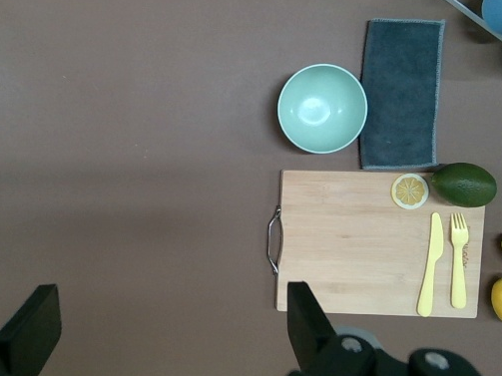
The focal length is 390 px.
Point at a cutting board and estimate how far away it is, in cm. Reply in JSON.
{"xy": [358, 246], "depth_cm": 62.7}
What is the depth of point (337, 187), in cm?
62.2
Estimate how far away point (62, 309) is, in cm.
66.0
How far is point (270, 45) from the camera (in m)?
0.619
